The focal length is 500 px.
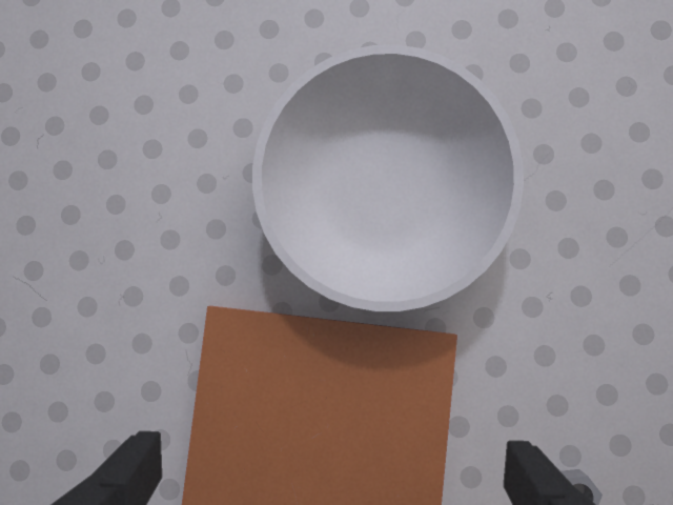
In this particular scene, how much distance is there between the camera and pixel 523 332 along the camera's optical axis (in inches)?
6.88

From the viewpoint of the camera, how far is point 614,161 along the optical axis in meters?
0.178

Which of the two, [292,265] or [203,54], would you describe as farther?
[203,54]

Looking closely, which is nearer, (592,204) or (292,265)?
(292,265)

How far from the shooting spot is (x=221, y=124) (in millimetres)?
185

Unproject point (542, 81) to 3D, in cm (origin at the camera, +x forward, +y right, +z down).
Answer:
(18.1, 7.5, -6.2)

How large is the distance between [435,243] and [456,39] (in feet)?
0.253

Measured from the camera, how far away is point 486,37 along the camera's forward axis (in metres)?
0.183

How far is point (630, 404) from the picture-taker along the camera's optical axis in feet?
0.562

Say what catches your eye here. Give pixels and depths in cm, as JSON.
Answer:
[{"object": "bowl", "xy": [387, 178], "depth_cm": 17.7}, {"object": "nut", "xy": [587, 483], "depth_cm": 16.3}, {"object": "tile", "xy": [319, 412], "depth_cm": 17.1}]

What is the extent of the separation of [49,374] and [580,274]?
0.636ft

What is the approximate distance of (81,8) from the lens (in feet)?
0.625

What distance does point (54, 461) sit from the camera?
0.178 meters

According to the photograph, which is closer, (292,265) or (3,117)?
(292,265)

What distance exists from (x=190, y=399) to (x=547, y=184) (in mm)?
149

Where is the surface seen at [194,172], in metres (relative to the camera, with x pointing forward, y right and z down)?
(0.184, -0.053, -0.030)

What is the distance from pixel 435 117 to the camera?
0.567 ft

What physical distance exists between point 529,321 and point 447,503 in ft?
0.226
